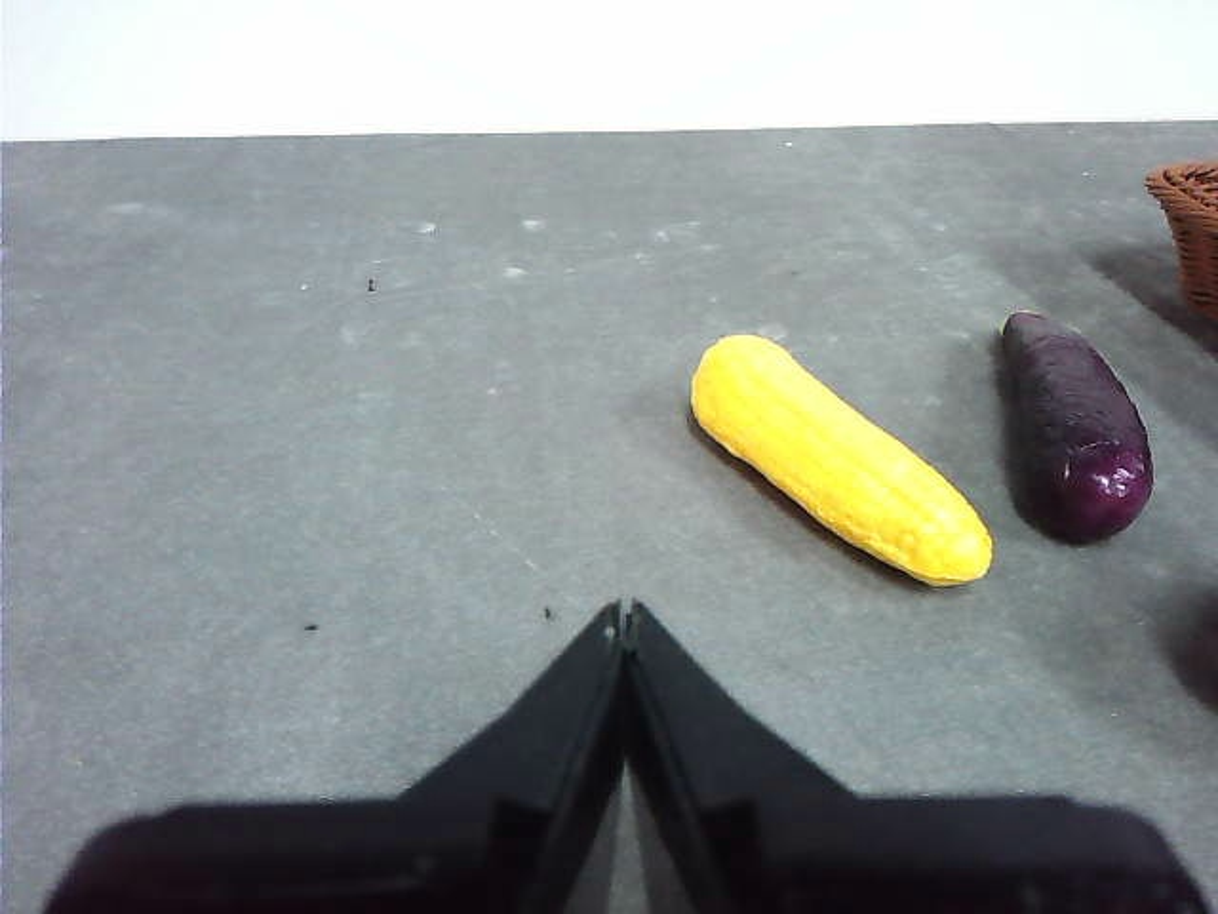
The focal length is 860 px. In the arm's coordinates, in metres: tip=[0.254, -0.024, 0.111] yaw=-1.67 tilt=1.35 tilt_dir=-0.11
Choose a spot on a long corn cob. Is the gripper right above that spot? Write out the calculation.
Long corn cob: pixel (838, 457)
Going straight down, the gripper lands: below the picture
Error right in the picture ≈ 0.075 m
Error up in the picture ≈ 0.147 m
Picture right, in the arm's axes = (cos(yaw), sin(yaw)) = (cos(-1.67), sin(-1.67)) = (-0.099, -0.995)
Picture up, in the arm's axes = (-sin(yaw), cos(yaw)) = (0.995, -0.099)
Move = error right × picture right + error up × picture up = 0.075 × (-0.099, -0.995) + 0.147 × (0.995, -0.099) = (0.139, -0.089) m
Target = tip + move = (0.254, -0.024) + (0.139, -0.089) = (0.393, -0.113) m
Length of the move = √(0.139² + (-0.089)²) = 0.165 m
Lined up (within 0.02 m)? 0.165 ≥ 0.02, so no
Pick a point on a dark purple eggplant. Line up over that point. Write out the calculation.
Dark purple eggplant: pixel (1078, 423)
Going straight down, the gripper lands: below the picture
Error right in the picture ≈ 0.166 m
Error up in the picture ≈ 0.172 m
Picture right, in the arm's axes = (cos(yaw), sin(yaw)) = (cos(-1.67), sin(-1.67)) = (-0.099, -0.995)
Picture up, in the arm's axes = (-sin(yaw), cos(yaw)) = (0.995, -0.099)
Move = error right × picture right + error up × picture up = 0.166 × (-0.099, -0.995) + 0.172 × (0.995, -0.099) = (0.155, -0.182) m
Target = tip + move = (0.254, -0.024) + (0.155, -0.182) = (0.409, -0.206) m
Length of the move = √(0.155² + (-0.182)²) = 0.239 m
Lined up already (within 0.02 m)? 0.239 ≥ 0.02, so no
